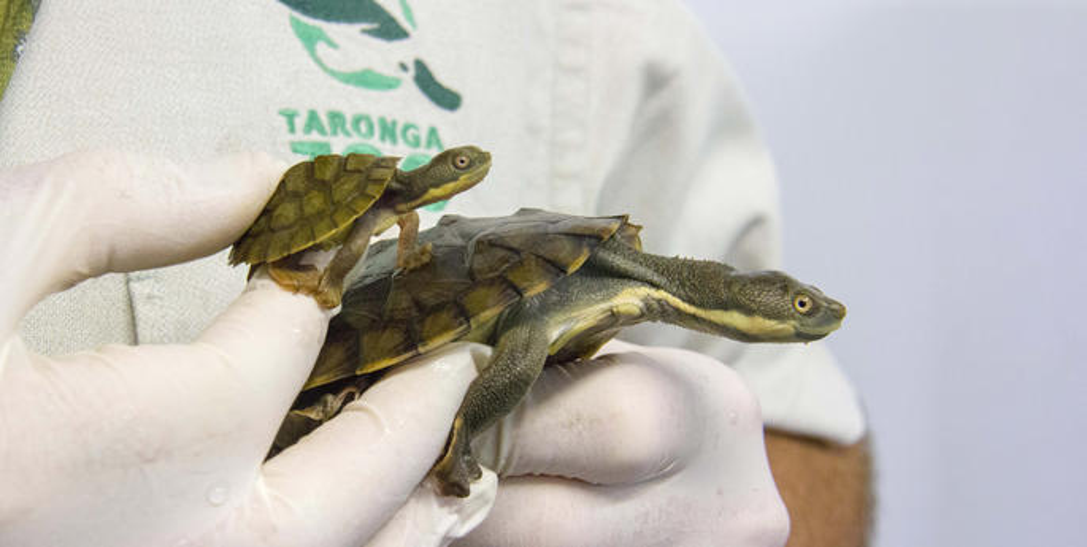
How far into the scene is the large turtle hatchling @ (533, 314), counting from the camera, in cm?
Looks like 18.6 centimeters.
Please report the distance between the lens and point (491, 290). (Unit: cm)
It's 17.8 centimeters away.
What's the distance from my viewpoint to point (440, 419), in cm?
Roughly 18.0 centimeters.
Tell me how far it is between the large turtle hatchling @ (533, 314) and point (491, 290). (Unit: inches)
Estimated: 0.5 inches.
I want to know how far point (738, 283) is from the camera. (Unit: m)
0.188 meters, roughly.
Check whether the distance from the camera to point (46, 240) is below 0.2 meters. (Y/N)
Y
